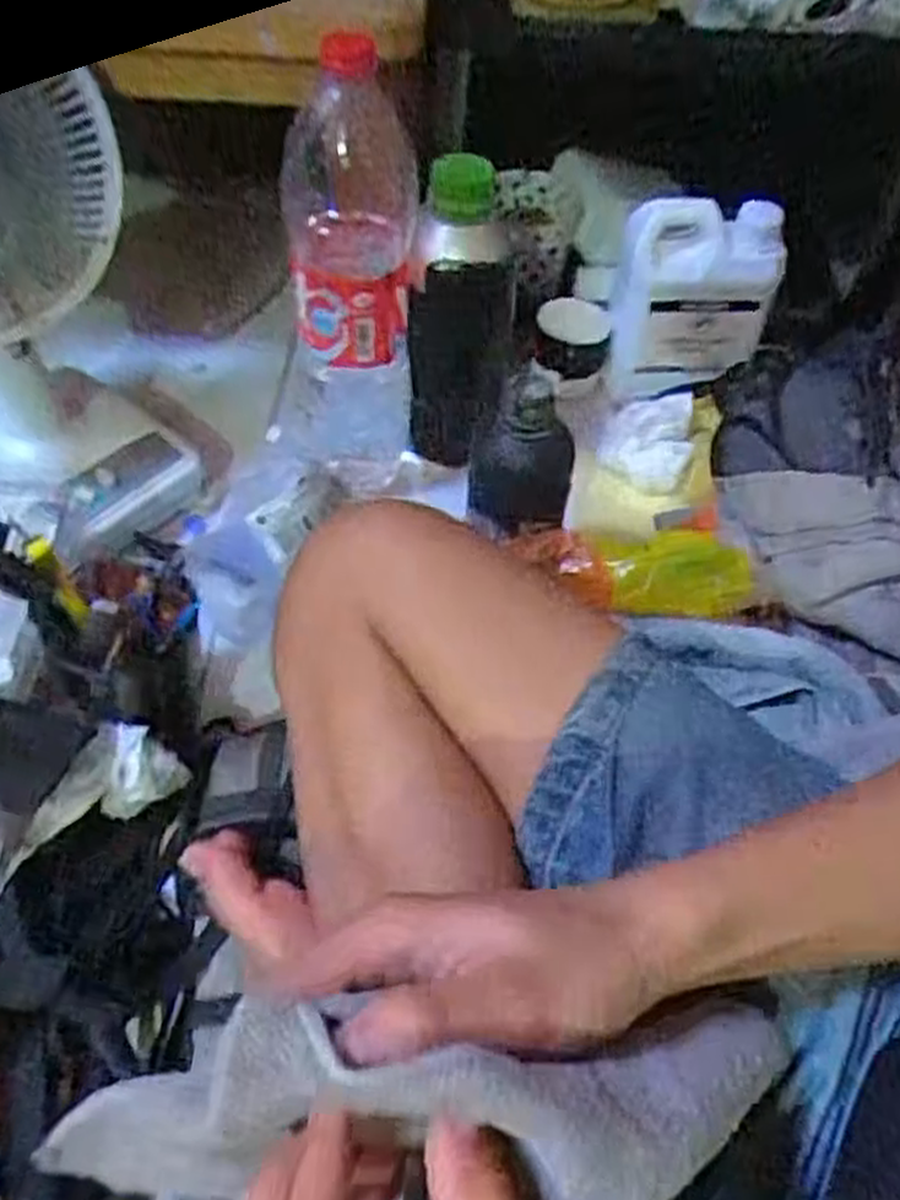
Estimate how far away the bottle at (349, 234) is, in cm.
64.5
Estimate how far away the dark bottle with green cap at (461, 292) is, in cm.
71.6
